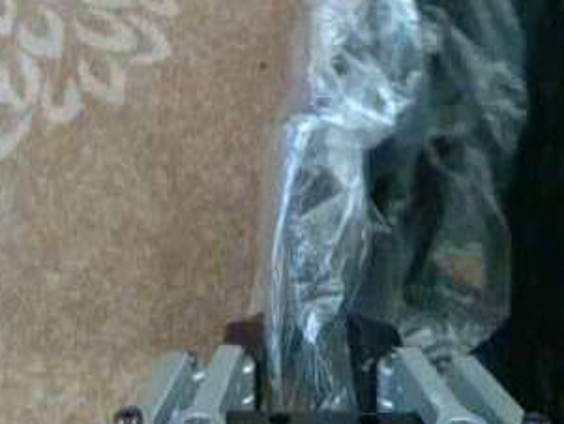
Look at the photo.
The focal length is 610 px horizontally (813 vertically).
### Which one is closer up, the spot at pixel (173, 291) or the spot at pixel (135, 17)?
In the depth comparison of the spot at pixel (173, 291) and the spot at pixel (135, 17), the closer one is the spot at pixel (173, 291).

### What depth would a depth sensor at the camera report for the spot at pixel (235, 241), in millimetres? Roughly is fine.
The range from the camera to the spot at pixel (235, 241) is 499 millimeters.

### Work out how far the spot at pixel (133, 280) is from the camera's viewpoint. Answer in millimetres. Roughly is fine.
From where the picture was taken, the spot at pixel (133, 280) is about 472 millimeters away.

